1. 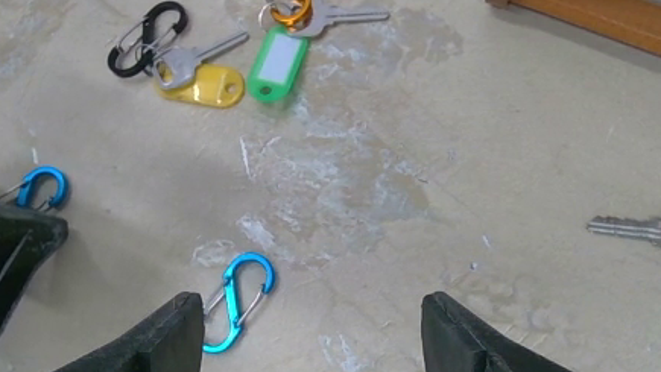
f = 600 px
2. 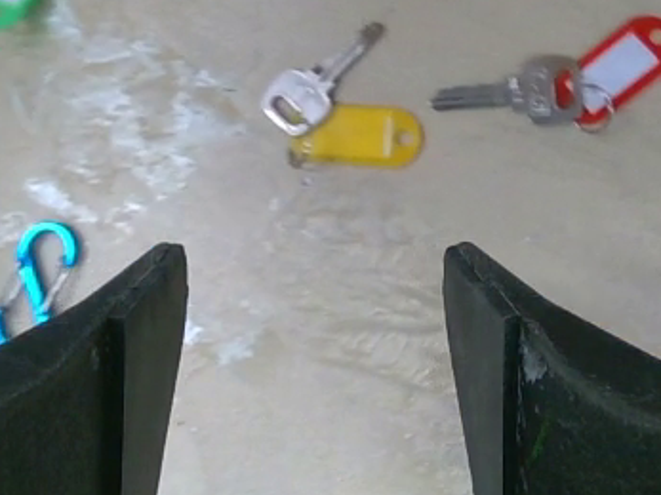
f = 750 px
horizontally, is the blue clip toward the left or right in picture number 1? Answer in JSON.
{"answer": "left"}
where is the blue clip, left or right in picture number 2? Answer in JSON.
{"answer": "left"}
